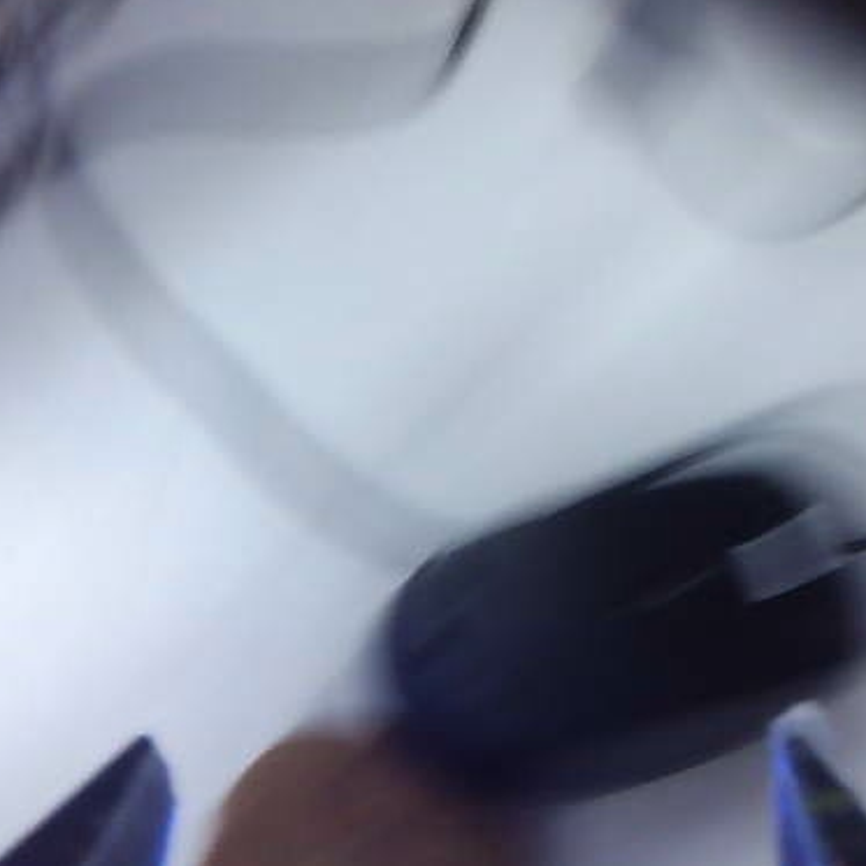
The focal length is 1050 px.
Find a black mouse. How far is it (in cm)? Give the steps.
Pixel: (616, 637)
Opposite edges: (397, 723), (843, 550)
Size in pixels = √((843 − 397)² + (723 − 550)²) = 478 px
True size ≈ 11.1 cm
Depth = focal length × true size / size in pixels = 1050 × 11.1 / 478 = 24.4 cm
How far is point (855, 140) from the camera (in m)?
0.311
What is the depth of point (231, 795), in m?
0.232
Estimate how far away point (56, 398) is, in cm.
30.6
